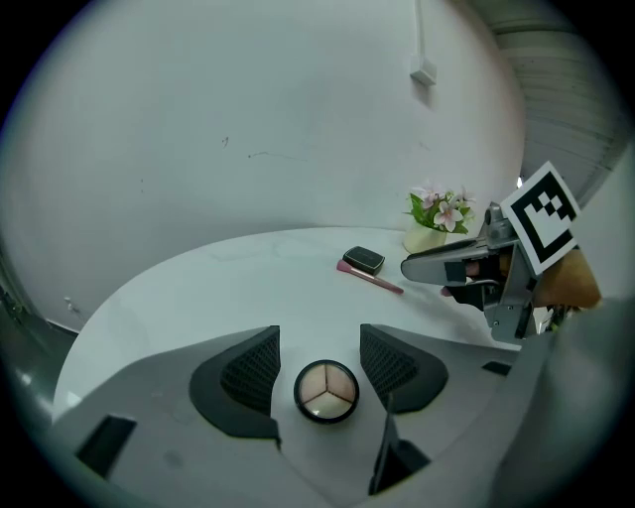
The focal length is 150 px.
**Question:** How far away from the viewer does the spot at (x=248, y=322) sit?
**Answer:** Its depth is about 146 mm.

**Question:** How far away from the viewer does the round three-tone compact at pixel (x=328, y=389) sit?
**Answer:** Its depth is about 86 mm.

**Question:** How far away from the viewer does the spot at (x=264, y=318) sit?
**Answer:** Its depth is about 154 mm.

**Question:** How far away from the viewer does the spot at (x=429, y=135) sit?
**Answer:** Its depth is about 357 mm.

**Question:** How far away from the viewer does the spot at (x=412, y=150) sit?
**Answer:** Its depth is about 374 mm.

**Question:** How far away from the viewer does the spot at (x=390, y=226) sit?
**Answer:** Its depth is about 492 mm.

